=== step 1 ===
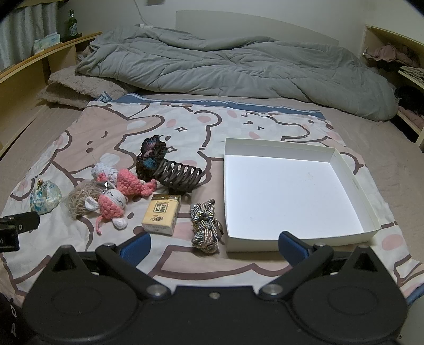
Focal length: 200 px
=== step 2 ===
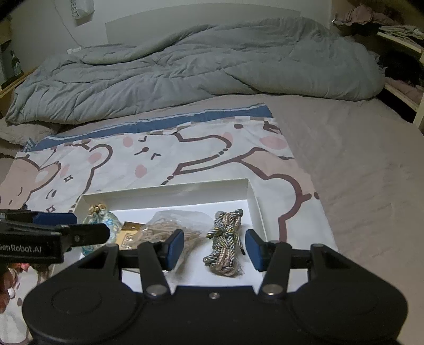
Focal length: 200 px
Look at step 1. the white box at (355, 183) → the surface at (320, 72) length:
849 mm
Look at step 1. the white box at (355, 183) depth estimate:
390 mm
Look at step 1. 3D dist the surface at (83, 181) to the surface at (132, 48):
776 mm
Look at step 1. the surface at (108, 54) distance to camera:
633 mm
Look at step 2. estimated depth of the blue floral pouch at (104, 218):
293 mm
